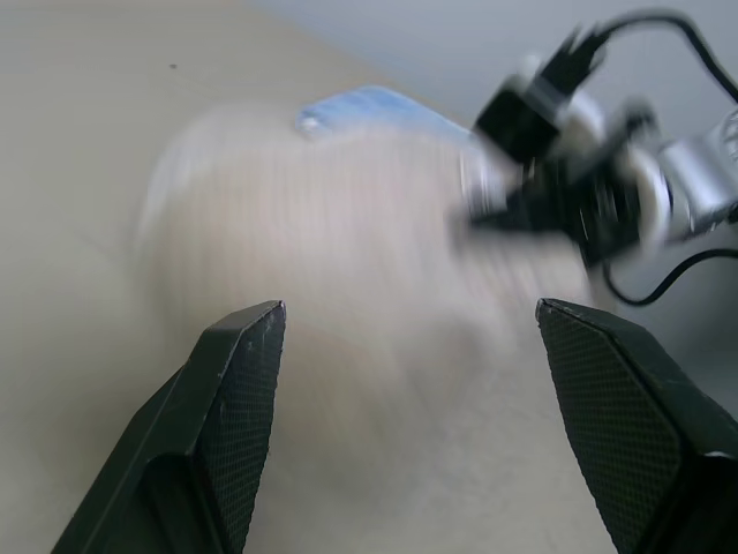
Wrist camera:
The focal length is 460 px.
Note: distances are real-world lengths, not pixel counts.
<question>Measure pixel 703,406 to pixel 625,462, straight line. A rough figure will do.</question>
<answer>14 millimetres</answer>
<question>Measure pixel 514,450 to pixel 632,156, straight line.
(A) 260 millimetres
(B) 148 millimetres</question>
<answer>B</answer>
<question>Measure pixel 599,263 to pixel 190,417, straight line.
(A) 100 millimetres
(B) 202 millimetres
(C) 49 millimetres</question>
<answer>B</answer>
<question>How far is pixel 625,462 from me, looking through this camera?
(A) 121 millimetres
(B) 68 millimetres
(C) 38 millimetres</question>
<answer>B</answer>
